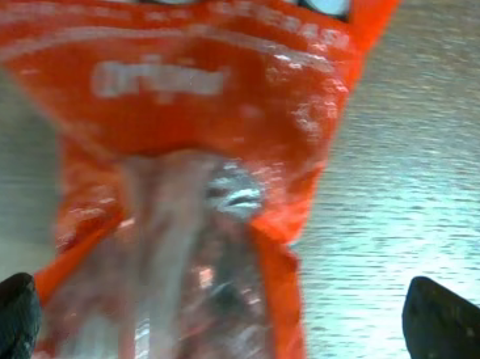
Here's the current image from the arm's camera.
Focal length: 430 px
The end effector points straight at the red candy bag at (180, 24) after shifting 1 centimeter to the left and 5 centimeters up.
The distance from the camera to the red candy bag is 11 centimeters.
